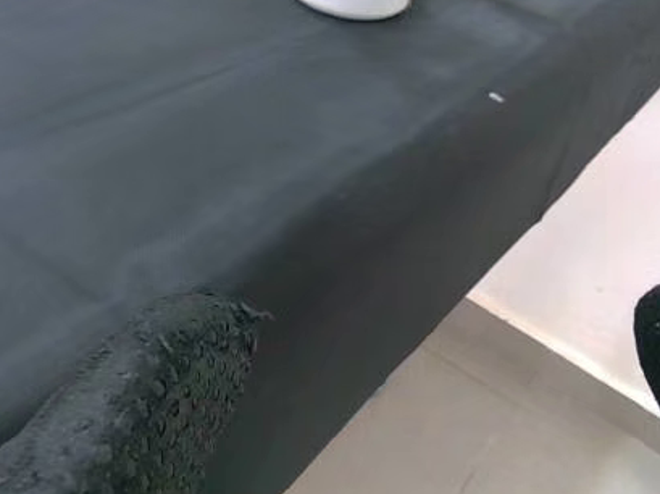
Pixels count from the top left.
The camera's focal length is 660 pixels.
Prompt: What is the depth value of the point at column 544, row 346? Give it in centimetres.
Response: approximately 99.0 cm

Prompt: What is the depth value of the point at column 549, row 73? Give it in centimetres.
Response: approximately 29.0 cm

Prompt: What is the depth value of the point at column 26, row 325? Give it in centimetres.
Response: approximately 15.5 cm

